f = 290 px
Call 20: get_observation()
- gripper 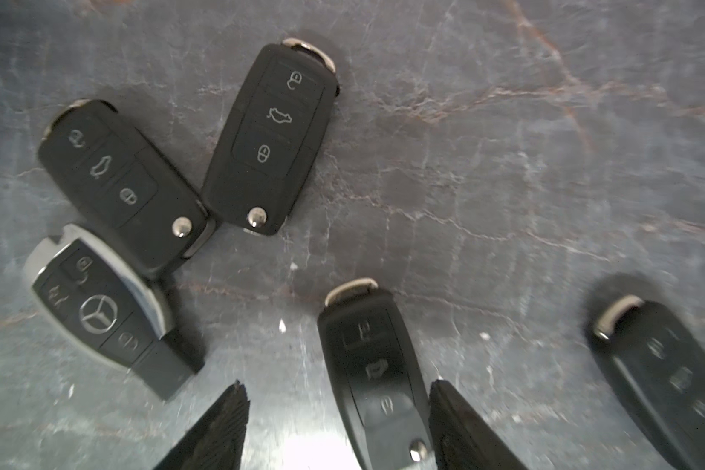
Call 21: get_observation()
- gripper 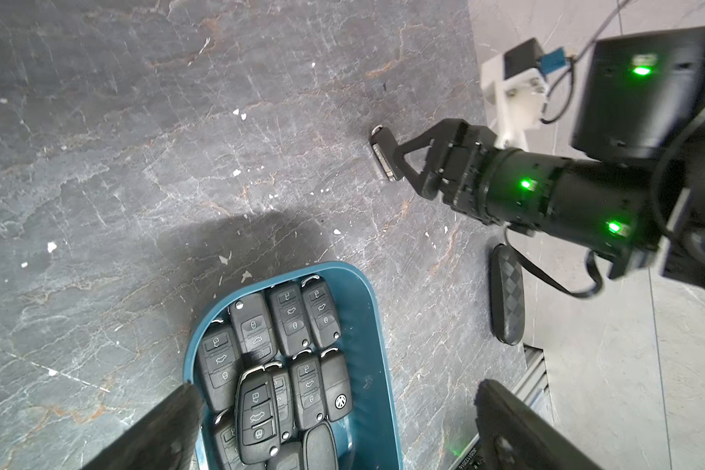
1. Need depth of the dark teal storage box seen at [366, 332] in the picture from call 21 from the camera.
About 282 millimeters
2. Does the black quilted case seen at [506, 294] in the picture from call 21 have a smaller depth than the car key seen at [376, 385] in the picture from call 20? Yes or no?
No
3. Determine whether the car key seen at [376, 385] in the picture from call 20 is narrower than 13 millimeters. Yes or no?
No
